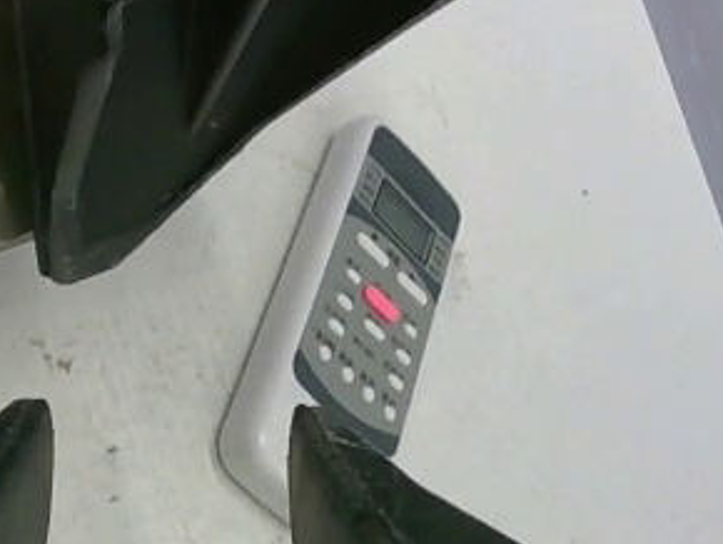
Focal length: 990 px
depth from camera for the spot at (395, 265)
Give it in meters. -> 0.303 m
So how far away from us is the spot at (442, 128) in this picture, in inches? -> 14.9 in
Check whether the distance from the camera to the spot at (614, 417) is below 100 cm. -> yes
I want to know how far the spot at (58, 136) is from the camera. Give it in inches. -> 4.9 in
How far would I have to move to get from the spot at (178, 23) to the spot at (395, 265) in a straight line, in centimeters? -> 18.4 cm
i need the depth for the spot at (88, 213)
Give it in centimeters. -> 14.6 cm
